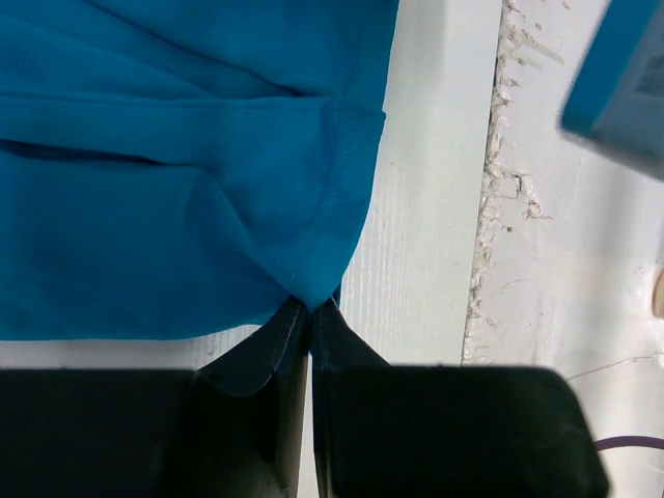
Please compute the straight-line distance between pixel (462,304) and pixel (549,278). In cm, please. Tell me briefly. 10.8 cm
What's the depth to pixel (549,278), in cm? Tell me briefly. The depth is 32.3 cm.
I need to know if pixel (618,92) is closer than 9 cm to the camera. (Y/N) Y
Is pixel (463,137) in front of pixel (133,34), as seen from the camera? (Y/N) N
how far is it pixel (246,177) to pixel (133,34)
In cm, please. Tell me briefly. About 6.1 cm.
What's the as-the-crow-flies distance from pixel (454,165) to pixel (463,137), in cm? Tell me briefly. It comes to 1.8 cm.
